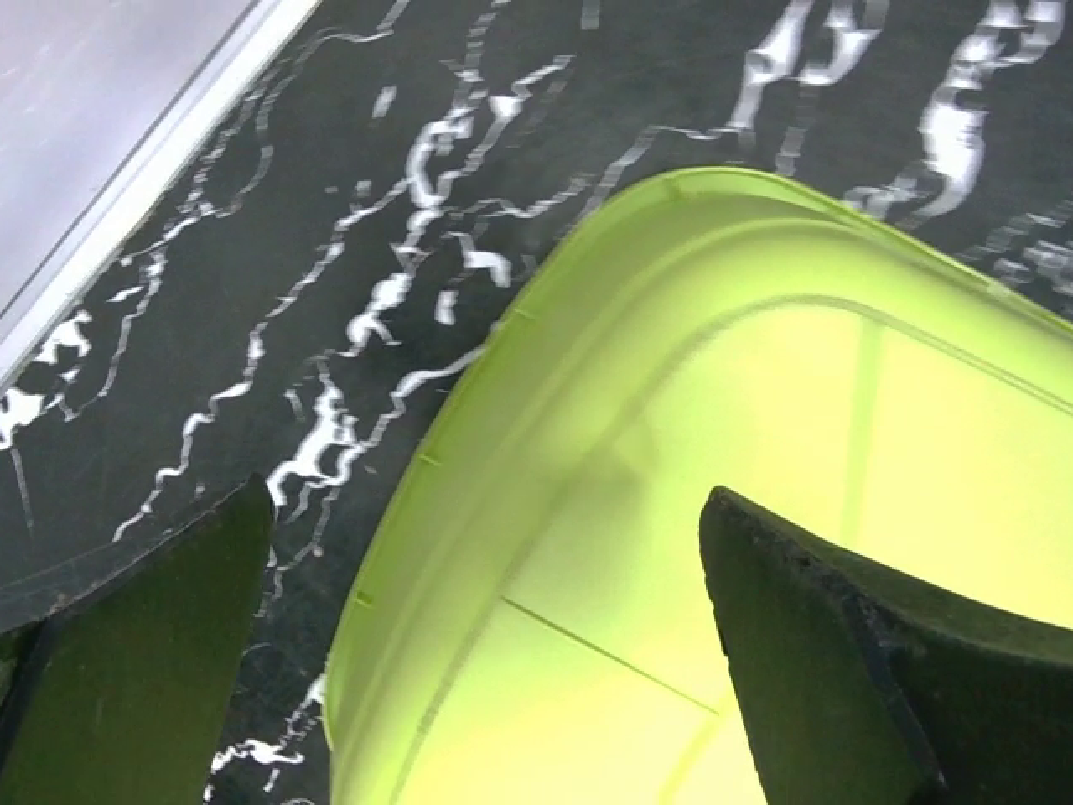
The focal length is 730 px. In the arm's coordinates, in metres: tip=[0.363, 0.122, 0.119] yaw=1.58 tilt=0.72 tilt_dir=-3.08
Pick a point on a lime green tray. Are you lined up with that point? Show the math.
Lime green tray: pixel (743, 344)
Spot straight below the gripper: (501, 417)
Gap right in the picture: about 0.057 m
Gap up in the picture: about 0.030 m
Picture right, in the arm's axes = (cos(yaw), sin(yaw)) = (cos(1.58), sin(1.58)) = (-0.009, 1.000)
Picture up, in the arm's axes = (-sin(yaw), cos(yaw)) = (-1.000, -0.009)
Move = gap right * picture right + gap up * picture up = 0.057 * (-0.009, 1.000) + 0.030 * (-1.000, -0.009) = (-0.031, 0.057) m
Goal = tip + move = (0.363, 0.122) + (-0.031, 0.057) = (0.332, 0.179) m
Distance to move = sqrt((-0.031)^2 + 0.057^2) = 0.065 m
Lined up (within 0.02 m)? 0.065 >= 0.02, so no
